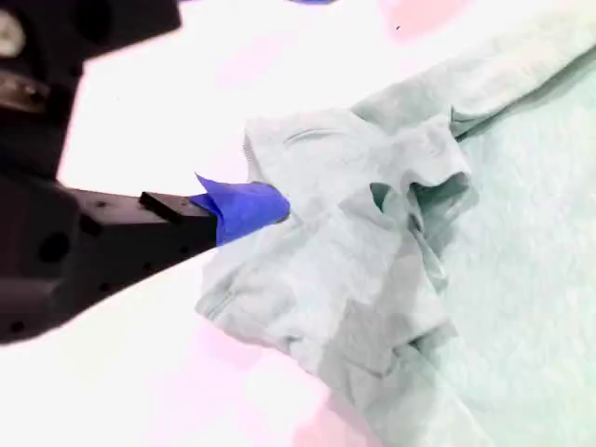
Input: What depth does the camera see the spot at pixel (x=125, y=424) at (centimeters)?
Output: around 21.7 centimeters
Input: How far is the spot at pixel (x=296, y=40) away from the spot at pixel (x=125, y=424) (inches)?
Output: around 9.2 inches
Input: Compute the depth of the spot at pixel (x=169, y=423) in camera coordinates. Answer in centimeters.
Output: around 19.6 centimeters
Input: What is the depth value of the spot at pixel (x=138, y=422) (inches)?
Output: around 8.3 inches
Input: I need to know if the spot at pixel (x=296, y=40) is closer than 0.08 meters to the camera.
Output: no
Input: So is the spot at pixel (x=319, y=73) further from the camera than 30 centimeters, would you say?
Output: no
